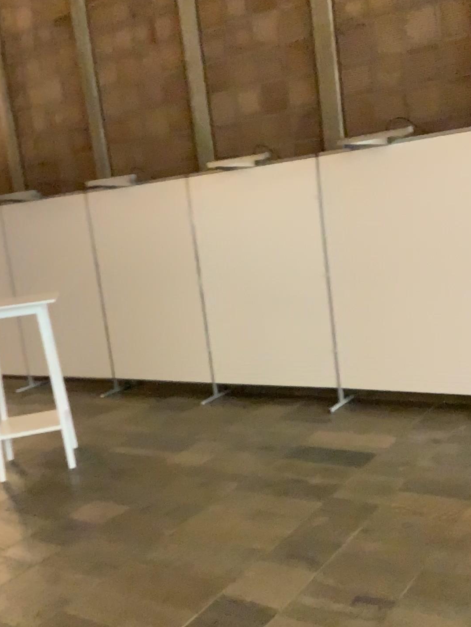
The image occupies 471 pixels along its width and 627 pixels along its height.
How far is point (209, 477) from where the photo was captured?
14.2 ft

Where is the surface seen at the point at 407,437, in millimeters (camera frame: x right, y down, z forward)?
(1122, 815, 4581)

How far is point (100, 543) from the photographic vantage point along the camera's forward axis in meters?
3.64

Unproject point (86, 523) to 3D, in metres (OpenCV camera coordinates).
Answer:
(-0.82, 1.16, 3.90)

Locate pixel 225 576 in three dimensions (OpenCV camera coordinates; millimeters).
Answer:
(-45, 1175, 3148)

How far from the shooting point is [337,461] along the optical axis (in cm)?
435

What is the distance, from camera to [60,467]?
15.8ft

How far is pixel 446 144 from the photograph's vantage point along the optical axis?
4698 millimetres

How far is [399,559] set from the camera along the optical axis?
309cm

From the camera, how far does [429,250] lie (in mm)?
4877

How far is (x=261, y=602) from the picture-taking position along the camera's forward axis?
290 cm

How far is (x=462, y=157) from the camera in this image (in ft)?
15.3
